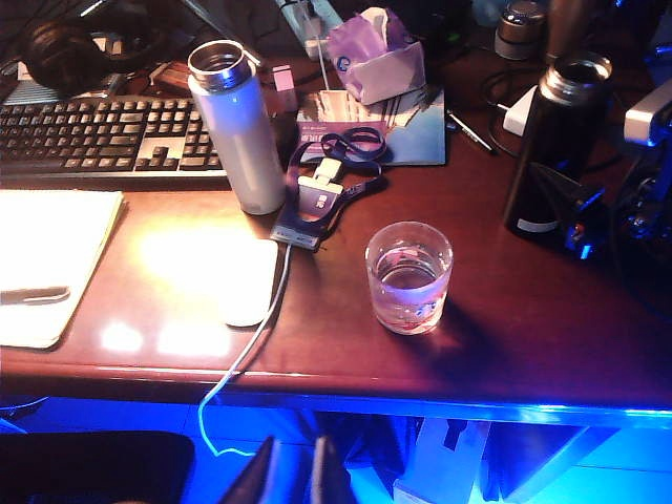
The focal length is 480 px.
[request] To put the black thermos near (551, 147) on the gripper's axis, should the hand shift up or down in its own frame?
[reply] Down
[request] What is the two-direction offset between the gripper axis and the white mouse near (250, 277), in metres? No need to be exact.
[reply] 0.10 m left; 0.20 m down
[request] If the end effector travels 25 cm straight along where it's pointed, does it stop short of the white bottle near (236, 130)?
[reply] Yes
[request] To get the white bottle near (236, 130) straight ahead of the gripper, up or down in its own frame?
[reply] Down
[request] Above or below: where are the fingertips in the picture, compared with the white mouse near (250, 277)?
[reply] Below
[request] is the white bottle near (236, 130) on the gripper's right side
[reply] No
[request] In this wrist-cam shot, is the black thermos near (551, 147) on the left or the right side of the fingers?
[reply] Right
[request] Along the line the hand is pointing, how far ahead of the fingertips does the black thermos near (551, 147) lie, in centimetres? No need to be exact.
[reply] 36 cm
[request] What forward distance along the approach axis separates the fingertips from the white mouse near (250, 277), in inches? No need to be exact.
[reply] 15 in
